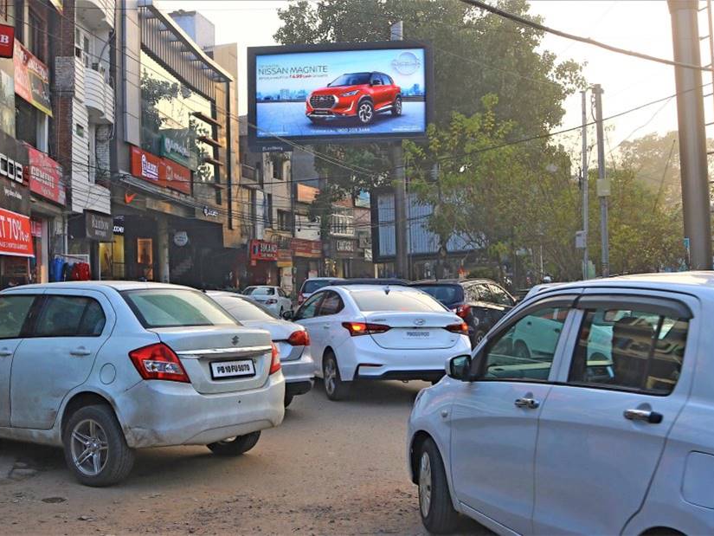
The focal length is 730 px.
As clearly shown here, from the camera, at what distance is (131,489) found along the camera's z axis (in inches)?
223

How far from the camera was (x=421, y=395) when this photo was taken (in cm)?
491

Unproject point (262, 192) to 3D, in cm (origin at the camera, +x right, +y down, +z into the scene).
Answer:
(-696, -556, 5396)

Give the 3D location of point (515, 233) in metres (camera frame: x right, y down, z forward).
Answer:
(5.29, -1.16, 24.21)

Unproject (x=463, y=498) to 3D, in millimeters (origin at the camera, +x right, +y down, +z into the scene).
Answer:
(611, 1322, 4171)

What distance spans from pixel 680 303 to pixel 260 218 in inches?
1988

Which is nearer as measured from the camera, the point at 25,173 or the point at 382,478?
the point at 382,478

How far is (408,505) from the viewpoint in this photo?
5.30 m

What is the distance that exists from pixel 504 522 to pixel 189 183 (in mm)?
36920

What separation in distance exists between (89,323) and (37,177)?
17.5 meters

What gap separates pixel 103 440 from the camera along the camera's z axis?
572 cm

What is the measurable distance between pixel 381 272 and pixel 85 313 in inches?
2518

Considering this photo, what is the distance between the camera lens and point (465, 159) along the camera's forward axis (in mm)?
28144

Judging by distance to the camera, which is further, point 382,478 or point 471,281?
point 471,281

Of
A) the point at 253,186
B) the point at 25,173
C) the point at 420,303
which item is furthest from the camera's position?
the point at 253,186

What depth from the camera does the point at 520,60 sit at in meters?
37.5

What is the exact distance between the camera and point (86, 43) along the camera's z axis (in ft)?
94.4

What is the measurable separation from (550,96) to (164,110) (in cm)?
1976

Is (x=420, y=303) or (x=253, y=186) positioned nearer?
(x=420, y=303)

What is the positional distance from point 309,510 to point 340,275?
67.4 meters

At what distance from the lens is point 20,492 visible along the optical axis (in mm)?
5647

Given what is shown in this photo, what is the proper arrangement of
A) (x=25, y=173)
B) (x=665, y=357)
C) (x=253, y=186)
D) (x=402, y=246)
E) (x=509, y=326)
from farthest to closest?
1. (x=253, y=186)
2. (x=402, y=246)
3. (x=25, y=173)
4. (x=509, y=326)
5. (x=665, y=357)

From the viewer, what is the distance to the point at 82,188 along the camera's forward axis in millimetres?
26755
